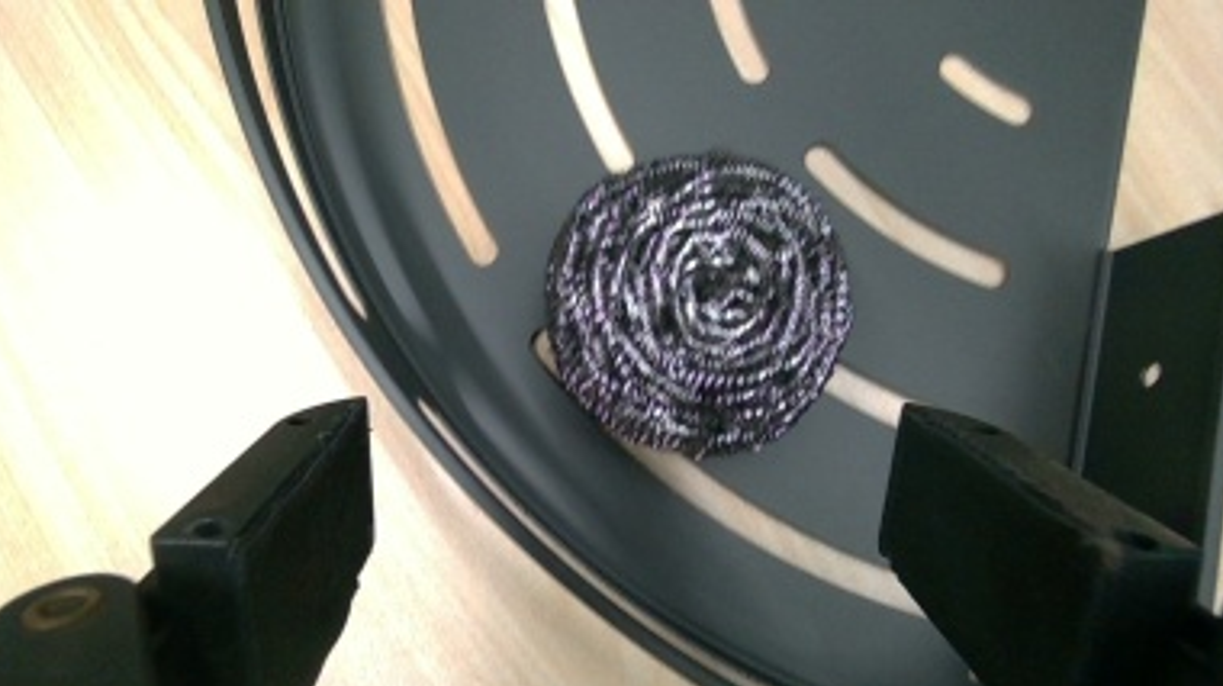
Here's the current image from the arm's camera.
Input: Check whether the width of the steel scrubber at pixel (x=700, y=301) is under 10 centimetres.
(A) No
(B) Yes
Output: (B)
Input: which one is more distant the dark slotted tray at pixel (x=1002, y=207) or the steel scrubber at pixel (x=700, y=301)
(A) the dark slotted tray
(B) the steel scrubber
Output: (A)
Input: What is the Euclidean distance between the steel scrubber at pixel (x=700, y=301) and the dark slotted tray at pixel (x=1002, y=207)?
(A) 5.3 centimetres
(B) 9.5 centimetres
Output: (B)
